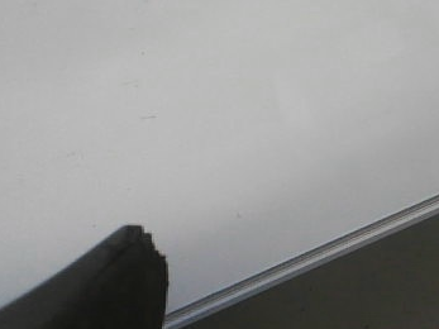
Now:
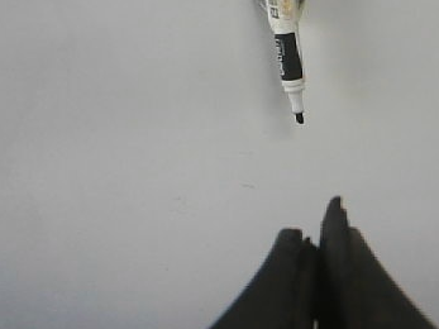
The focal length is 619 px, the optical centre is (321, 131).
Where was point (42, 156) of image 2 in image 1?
out of view
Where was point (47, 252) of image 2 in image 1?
out of view
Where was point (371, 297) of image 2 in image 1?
on the gripper
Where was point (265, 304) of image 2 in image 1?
on the gripper
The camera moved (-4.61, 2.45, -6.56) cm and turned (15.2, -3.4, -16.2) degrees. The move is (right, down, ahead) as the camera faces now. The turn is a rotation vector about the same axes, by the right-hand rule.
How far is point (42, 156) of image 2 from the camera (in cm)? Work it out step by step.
Same point in image 1: out of view, so can't triangulate
Depth: about 39.2 cm
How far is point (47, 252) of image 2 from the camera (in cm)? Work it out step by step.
Same point in image 1: out of view, so can't triangulate
Depth: about 41.6 cm
